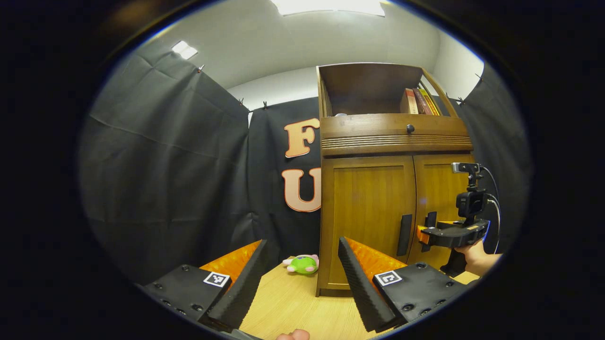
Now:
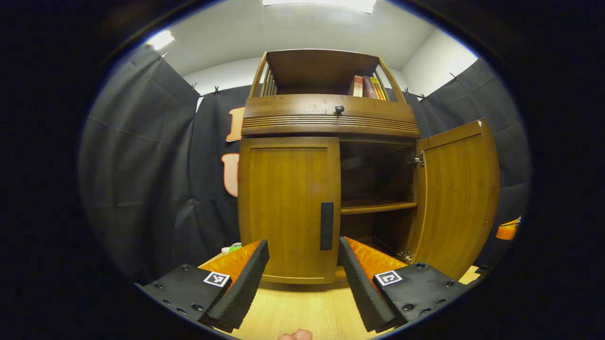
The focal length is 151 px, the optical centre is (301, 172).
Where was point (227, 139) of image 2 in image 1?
[286, 155]
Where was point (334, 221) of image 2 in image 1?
[412, 230]
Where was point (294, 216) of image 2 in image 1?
[375, 230]
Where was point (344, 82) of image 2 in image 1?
[394, 94]
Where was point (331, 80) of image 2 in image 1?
[382, 93]
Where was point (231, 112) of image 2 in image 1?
[286, 128]
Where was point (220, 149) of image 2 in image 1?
[278, 165]
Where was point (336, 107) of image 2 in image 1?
[407, 127]
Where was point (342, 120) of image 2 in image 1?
[413, 139]
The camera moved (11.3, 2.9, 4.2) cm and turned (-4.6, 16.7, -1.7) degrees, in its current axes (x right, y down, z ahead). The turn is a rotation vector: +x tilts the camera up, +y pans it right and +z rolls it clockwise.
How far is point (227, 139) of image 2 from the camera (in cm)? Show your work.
In image 1: (286, 155)
Lens distortion: too large to triangulate
Estimated depth ≈ 94.8 cm
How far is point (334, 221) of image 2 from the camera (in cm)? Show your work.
In image 1: (412, 230)
Lens distortion: too large to triangulate
Estimated depth ≈ 37.5 cm
